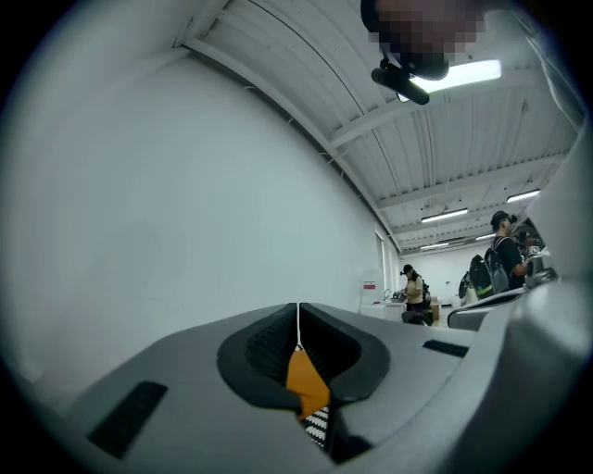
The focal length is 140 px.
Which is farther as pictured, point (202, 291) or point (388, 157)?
point (388, 157)

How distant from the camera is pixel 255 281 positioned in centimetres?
74.6

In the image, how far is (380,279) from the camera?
1.592 m

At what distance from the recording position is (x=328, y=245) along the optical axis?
1.355 m

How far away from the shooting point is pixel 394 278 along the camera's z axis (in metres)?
3.960

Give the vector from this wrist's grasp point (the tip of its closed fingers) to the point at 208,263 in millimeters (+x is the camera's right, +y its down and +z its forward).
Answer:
(-426, 76, 478)

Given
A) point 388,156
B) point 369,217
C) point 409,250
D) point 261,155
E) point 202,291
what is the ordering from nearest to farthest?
point 202,291 → point 261,155 → point 388,156 → point 369,217 → point 409,250

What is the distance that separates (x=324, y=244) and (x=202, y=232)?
3.340ft

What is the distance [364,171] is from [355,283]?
67.98 inches

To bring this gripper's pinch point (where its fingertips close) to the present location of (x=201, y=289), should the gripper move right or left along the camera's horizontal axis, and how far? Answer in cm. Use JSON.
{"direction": "left", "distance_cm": 44.1}

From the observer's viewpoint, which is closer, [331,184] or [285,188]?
[285,188]

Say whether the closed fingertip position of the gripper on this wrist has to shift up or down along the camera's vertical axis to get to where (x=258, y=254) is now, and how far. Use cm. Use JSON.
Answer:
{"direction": "down", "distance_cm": 5.2}

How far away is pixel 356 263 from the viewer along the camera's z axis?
1.799m

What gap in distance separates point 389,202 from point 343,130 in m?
1.870

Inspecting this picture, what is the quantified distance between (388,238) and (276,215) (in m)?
4.323

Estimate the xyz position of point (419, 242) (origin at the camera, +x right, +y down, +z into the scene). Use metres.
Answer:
(4.162, 0.207, 3.876)

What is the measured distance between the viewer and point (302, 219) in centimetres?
114.4

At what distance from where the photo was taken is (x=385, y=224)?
3236 mm

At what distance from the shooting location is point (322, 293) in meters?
1.155

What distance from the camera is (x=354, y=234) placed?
1.918 m

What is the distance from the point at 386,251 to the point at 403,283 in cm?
197.1

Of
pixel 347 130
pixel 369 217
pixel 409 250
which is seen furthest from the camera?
pixel 409 250

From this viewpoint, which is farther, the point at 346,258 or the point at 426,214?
the point at 426,214

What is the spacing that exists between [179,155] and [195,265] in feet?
1.858

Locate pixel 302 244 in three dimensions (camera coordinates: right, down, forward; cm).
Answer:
(4.3, 6.9, 108.7)

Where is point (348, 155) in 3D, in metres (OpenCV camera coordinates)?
(0.745, -1.154, 1.784)

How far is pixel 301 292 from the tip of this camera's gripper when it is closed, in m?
0.945
